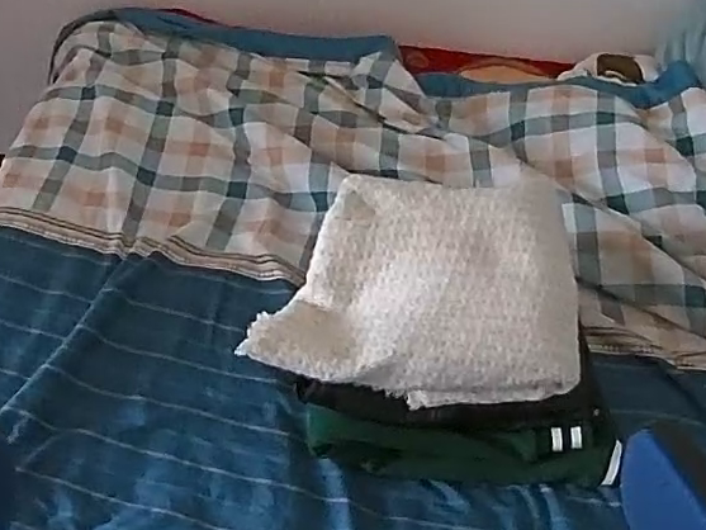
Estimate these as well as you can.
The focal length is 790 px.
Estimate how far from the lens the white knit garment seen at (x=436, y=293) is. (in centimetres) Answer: Maybe 78.1 centimetres.
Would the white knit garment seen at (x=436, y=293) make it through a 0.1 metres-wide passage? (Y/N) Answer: N.
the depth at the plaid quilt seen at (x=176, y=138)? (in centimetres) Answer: Roughly 120.4 centimetres.
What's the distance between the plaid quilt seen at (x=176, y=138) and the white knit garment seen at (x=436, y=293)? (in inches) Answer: It's about 22.3 inches.
